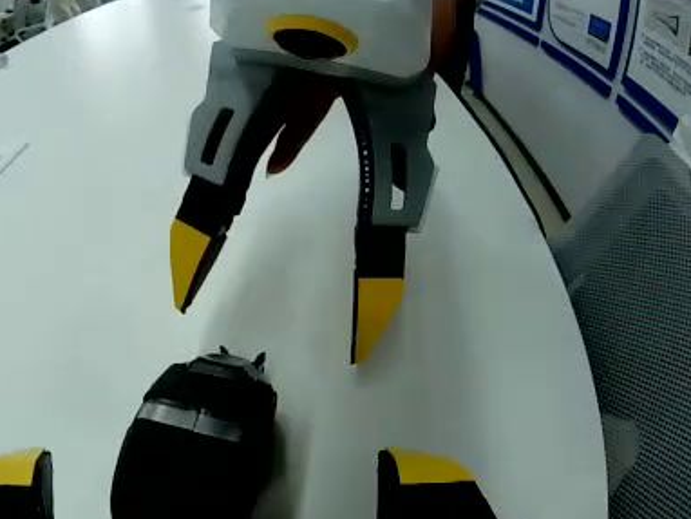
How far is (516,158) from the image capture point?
7.272ft

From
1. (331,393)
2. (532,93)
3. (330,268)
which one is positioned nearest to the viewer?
(331,393)

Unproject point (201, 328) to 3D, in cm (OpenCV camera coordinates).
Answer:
(-8.4, 4.1, 21.3)

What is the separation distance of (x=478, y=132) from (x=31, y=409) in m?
0.55

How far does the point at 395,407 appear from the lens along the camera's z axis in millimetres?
203

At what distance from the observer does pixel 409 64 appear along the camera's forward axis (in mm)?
116

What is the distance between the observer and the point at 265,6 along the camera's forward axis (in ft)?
0.29

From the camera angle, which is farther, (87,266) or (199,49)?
(199,49)

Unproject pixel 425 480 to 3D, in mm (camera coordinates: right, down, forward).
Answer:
(25, 56, 88)

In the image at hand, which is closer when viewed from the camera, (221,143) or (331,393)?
(221,143)

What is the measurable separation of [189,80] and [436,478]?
554mm

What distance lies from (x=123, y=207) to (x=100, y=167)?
0.08 metres

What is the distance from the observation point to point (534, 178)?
2087mm

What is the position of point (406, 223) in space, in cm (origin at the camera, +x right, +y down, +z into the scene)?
(2.7, -1.6, 16.8)

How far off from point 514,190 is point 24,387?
46.5 cm

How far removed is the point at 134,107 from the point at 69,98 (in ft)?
0.47

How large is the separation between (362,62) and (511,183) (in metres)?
0.34

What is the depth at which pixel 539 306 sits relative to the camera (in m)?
0.28

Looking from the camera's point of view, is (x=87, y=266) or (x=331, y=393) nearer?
(x=331, y=393)

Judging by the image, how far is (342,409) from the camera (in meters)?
0.20

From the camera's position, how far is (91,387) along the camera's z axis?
0.17m

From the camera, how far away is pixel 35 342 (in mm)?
176

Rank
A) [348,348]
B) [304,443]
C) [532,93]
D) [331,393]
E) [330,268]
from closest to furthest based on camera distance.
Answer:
1. [304,443]
2. [331,393]
3. [348,348]
4. [330,268]
5. [532,93]
